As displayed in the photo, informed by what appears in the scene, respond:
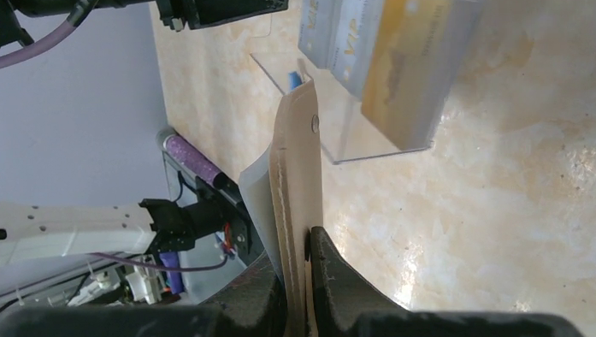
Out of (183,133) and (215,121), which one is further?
(183,133)

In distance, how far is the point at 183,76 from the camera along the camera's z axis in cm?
66.4

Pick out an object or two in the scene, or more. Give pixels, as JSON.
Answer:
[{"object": "tan card holder", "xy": [297, 170]}]

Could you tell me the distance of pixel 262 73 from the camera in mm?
452

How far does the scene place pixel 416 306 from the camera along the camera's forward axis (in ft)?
1.138

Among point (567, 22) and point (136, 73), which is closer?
point (567, 22)

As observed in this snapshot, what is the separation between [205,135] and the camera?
657 mm

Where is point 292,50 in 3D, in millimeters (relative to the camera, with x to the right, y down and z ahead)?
(-6, -124, 392)

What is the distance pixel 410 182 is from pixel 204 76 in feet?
1.310

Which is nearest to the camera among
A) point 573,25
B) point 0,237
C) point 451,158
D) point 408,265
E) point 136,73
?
point 573,25

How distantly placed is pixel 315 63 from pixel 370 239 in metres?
0.180

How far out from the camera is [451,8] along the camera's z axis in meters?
0.224

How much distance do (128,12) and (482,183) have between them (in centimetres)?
74.8

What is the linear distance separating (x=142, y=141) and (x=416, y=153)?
732mm

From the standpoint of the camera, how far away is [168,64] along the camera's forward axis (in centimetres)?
71.2

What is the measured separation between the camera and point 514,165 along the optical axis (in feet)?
0.773

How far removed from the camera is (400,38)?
0.226 m

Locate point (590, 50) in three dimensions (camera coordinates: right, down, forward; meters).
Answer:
(0.154, -0.062, 0.188)
